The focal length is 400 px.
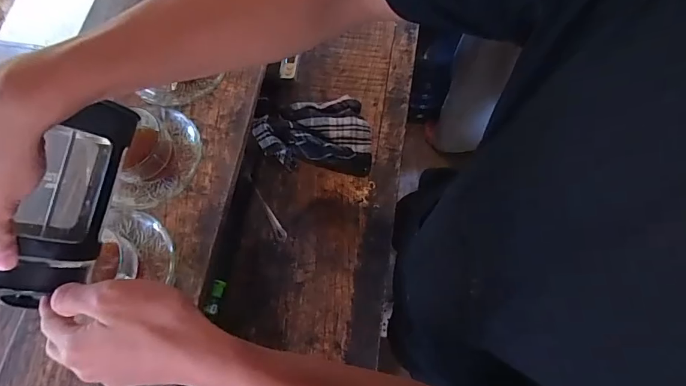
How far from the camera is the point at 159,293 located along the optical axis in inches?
10.82

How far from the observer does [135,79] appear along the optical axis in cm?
26.4

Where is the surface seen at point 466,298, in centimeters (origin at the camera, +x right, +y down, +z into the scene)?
(10.7, 9.1, 34.8)

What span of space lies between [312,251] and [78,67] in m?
0.422

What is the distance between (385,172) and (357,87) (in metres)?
0.173

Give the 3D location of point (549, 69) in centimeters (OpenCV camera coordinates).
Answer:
(14.1, -8.5, 27.4)

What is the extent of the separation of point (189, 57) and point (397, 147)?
430 mm

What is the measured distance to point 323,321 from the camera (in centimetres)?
57.3

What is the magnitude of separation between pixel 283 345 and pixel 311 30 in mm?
429

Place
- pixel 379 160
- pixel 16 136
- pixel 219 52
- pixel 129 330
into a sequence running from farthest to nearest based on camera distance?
pixel 379 160 → pixel 219 52 → pixel 129 330 → pixel 16 136

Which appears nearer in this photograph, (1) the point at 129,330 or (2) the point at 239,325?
(1) the point at 129,330

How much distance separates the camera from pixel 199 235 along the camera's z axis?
0.484 metres

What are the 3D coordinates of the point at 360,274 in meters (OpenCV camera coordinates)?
(0.026, 0.120, 0.593)

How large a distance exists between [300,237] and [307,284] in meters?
0.073

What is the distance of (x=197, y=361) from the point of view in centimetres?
26.9

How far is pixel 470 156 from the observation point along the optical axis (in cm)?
156.9

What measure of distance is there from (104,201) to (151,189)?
0.514ft

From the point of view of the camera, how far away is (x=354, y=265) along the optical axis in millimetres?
598

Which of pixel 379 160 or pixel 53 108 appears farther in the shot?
pixel 379 160

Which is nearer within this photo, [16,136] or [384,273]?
[16,136]

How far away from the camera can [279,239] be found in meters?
0.619

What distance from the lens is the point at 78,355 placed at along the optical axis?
0.266 m

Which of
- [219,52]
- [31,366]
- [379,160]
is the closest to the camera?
[219,52]
